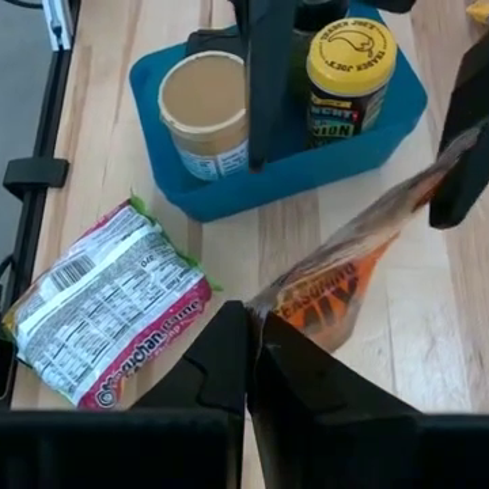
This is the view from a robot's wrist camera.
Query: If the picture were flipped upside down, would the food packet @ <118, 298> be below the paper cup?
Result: No
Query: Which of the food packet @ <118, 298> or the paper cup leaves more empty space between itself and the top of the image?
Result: The food packet
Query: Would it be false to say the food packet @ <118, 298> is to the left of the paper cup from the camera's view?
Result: No
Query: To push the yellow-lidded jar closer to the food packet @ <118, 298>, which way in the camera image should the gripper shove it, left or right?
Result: Left
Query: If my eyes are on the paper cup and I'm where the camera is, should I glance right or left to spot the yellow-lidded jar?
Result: Right
